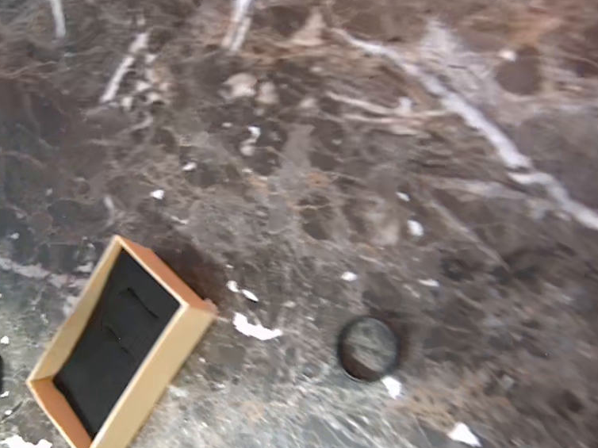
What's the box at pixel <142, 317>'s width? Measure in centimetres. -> Maybe 5.4cm.
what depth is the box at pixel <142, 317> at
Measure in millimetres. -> It's 228mm away.
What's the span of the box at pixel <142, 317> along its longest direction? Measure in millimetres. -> I'd say 82mm.
